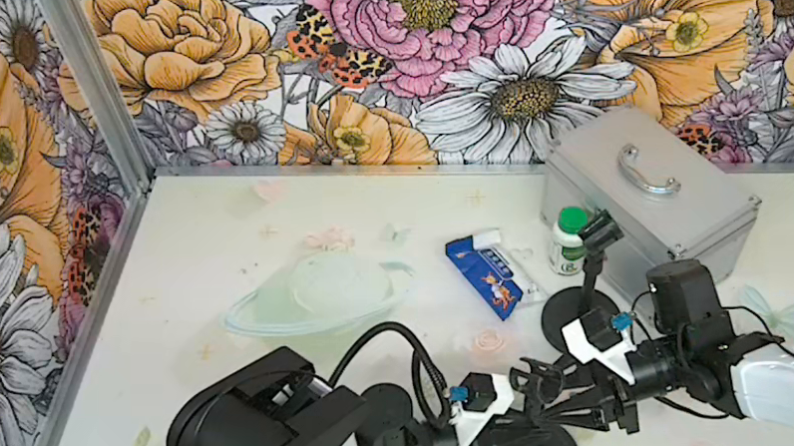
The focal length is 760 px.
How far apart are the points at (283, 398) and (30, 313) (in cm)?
54.0
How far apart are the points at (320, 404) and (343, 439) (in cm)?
3.7
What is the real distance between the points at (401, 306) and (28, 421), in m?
0.499
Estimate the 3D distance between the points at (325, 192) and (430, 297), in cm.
28.1
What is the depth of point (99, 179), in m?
1.157
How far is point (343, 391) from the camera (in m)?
0.602
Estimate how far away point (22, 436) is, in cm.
95.8
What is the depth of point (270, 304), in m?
1.080
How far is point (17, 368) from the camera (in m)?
0.946
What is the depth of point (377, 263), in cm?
111.7
